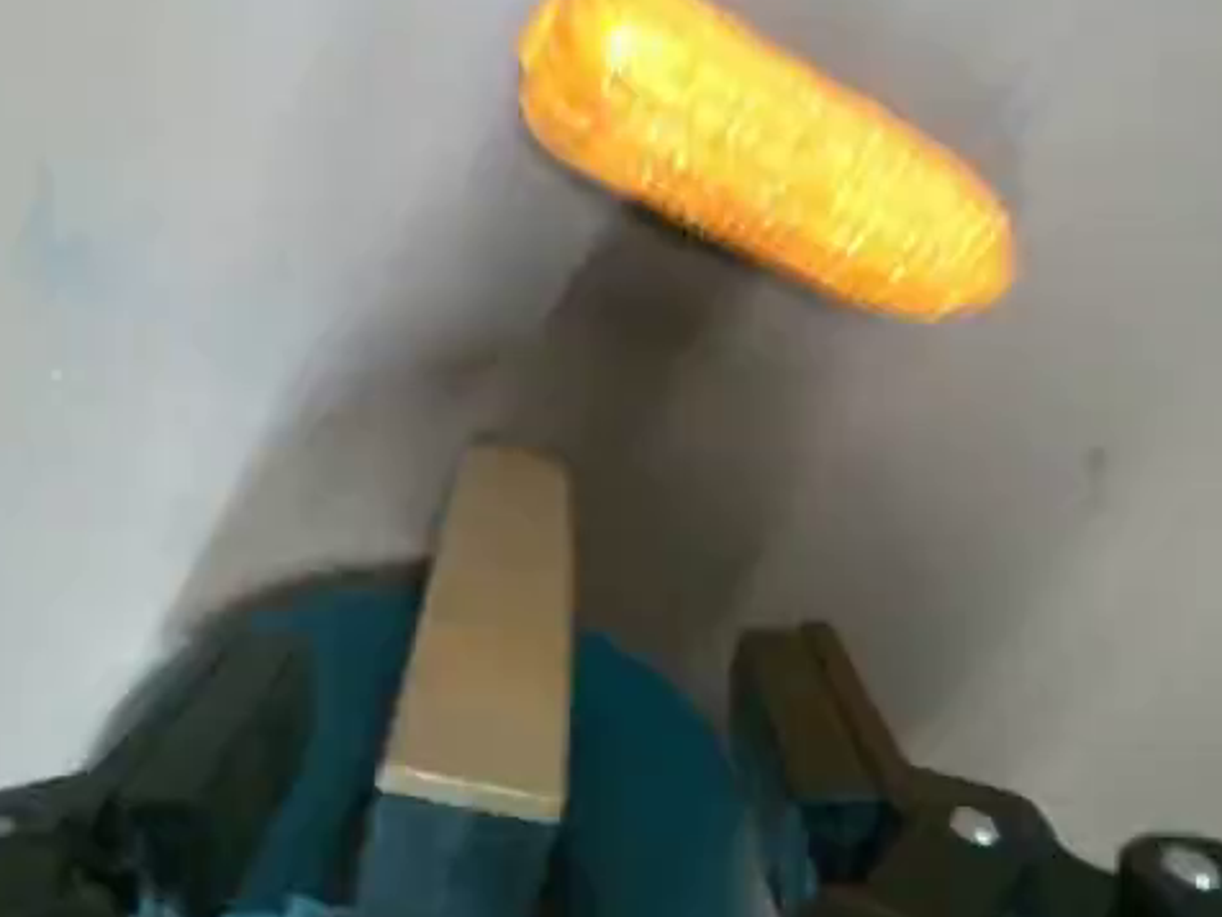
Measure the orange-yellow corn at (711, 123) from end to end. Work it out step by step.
True span ~ 13.2 cm
Endpoints: (529, 23), (1006, 284)
Span in the image = sqrt((1006 - 529)**2 + (284 - 23)**2) = 544 px
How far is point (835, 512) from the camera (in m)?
0.30
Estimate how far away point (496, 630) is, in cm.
21.9
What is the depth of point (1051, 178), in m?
0.26
